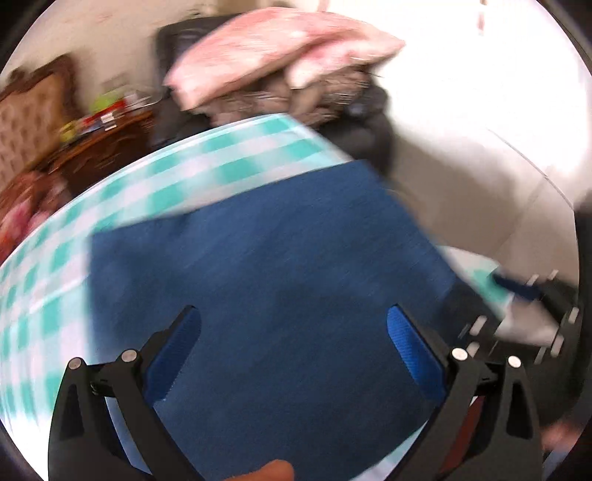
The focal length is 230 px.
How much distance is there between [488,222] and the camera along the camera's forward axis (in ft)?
2.027

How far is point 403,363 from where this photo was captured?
123 mm

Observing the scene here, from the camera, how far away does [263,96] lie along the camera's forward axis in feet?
1.926

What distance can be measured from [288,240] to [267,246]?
0.68 inches

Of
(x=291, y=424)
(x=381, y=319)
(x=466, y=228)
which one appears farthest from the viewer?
(x=466, y=228)

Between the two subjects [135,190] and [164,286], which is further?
[135,190]

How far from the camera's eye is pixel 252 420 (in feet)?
0.343

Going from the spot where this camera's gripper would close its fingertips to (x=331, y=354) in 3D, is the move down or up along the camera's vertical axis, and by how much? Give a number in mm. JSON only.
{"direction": "down", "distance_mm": 37}

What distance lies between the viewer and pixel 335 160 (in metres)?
0.315

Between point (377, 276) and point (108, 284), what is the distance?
234 mm

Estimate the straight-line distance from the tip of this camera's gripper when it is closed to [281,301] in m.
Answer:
0.028

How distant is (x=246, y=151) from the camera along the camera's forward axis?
0.346 m

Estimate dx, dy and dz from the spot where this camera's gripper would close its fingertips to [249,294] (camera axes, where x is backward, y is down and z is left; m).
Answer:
(-0.029, 0.002, 0.032)

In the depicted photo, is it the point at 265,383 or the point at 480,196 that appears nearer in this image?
the point at 265,383

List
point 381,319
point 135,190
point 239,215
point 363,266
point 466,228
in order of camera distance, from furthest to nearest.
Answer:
1. point 466,228
2. point 135,190
3. point 239,215
4. point 363,266
5. point 381,319

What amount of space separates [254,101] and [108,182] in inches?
18.25

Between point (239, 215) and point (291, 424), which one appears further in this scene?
point (239, 215)

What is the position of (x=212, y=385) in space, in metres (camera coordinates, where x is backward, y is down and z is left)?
(-0.119, 0.091, 0.053)

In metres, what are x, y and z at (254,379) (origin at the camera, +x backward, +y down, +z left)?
(-0.123, 0.086, 0.026)

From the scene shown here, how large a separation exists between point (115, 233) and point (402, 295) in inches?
10.56

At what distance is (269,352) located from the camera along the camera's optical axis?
13.5cm

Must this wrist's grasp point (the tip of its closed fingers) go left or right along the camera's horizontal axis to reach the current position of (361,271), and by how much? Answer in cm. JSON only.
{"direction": "right", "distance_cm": 5.1}

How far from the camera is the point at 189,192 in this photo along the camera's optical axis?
0.938 ft

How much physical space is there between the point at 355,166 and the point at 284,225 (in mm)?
96

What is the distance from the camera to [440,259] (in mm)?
166

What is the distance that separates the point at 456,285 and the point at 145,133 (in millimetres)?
1123

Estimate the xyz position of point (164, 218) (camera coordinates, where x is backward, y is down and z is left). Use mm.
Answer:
(-191, -24, 124)
